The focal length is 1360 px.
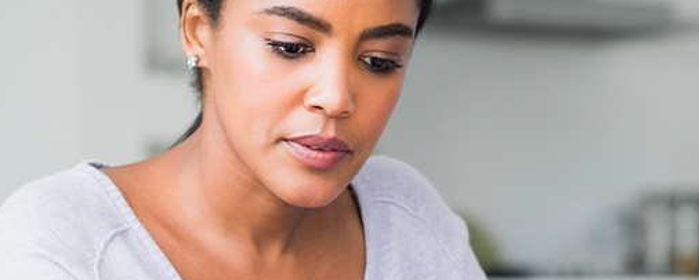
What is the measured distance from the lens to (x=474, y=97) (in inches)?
192

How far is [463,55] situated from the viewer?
4873 millimetres

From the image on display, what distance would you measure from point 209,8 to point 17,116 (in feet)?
6.95

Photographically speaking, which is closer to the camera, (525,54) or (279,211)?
(279,211)

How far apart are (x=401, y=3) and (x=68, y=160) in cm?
223

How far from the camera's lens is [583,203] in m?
5.17

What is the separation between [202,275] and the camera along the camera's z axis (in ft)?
3.59

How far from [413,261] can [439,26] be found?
3586 mm

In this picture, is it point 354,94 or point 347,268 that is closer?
point 354,94

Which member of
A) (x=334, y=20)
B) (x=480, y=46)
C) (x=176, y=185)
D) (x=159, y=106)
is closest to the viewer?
(x=334, y=20)

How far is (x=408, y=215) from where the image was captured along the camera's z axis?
4.17ft

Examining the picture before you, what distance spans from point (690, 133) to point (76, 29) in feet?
10.2

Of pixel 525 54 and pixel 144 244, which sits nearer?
pixel 144 244

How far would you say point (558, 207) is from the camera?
511cm

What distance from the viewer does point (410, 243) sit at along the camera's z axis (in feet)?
4.10

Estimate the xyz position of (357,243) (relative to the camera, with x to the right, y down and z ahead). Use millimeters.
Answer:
(7, 93, 1226)

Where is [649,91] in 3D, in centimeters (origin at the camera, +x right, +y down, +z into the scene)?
(120, -19, 537)

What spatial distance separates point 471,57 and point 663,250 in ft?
3.32

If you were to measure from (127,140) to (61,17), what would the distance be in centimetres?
31

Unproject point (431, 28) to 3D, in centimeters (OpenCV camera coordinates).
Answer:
(29, -39, 478)

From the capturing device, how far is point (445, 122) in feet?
15.7

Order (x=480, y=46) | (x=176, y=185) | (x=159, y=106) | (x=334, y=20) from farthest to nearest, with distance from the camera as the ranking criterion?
(x=480, y=46) > (x=159, y=106) > (x=176, y=185) > (x=334, y=20)

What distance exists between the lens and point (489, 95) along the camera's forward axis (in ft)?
16.1
